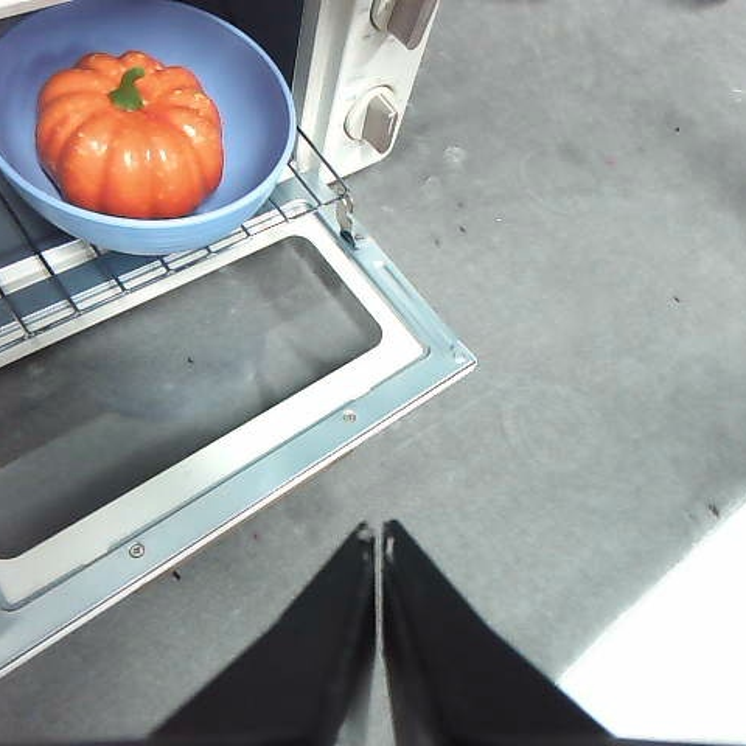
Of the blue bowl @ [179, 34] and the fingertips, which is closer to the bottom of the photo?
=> the fingertips
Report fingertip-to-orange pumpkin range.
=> about 248 millimetres
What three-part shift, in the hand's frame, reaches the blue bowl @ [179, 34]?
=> 102 millimetres left; 106 millimetres up; 289 millimetres forward
